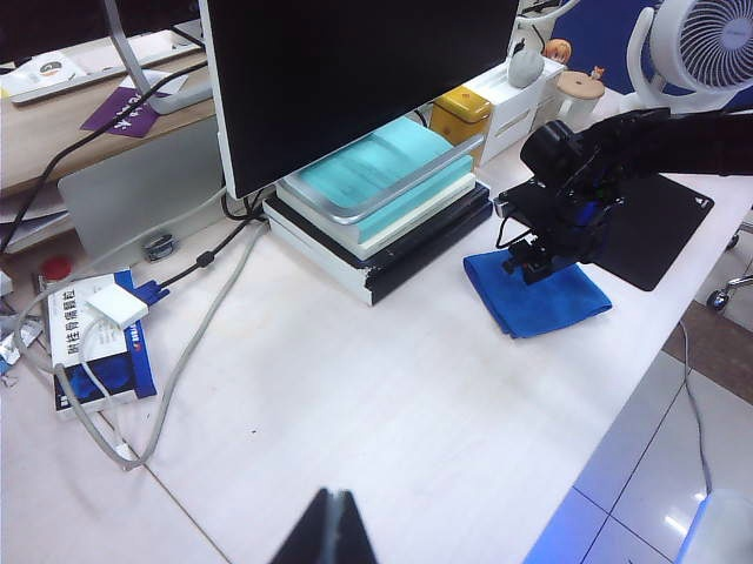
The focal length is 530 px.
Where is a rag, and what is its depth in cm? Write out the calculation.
Location: (539, 294)
Opposite edges: (482, 301), (586, 275)
Apparent span = √((586 - 482)² + (301 - 275)²) = 107 px
Actual span ≈ 16.1 cm
Depth = focal length × actual span / apparent span = 530 × 16.1 / 107 = 79.7 cm
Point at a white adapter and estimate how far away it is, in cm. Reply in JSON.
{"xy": [117, 308], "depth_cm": 63.9}
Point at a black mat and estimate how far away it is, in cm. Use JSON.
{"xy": [659, 229], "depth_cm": 89.8}
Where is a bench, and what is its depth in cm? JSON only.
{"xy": [388, 400], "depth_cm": 62.9}
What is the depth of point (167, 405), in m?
0.600
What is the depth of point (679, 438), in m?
1.649
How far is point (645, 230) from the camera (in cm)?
89.2
